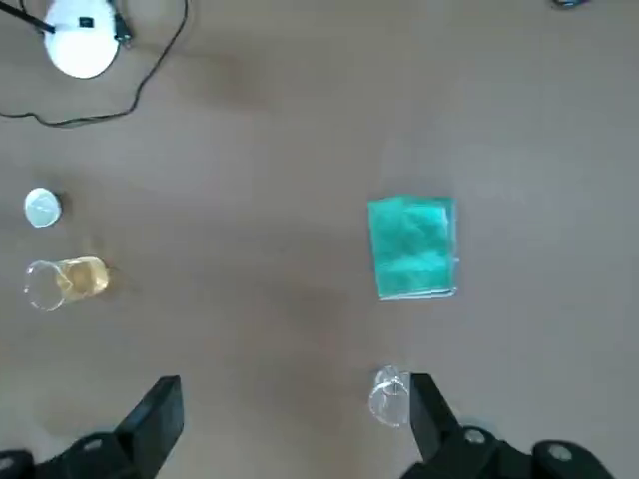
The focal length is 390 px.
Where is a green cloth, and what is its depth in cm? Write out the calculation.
Position in the image: (411, 227)
Edges: (411, 196), (413, 297)
Size in the image = sqrt((413 - 411)^2 + (297 - 196)^2) = 101 px
True size: about 14.5 cm
Distance = focal length * true size / size in the image = 390 * 14.5 / 101 = 56.0 cm
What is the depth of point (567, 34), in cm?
49.7
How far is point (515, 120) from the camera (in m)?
0.519
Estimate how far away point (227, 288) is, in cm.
63.1
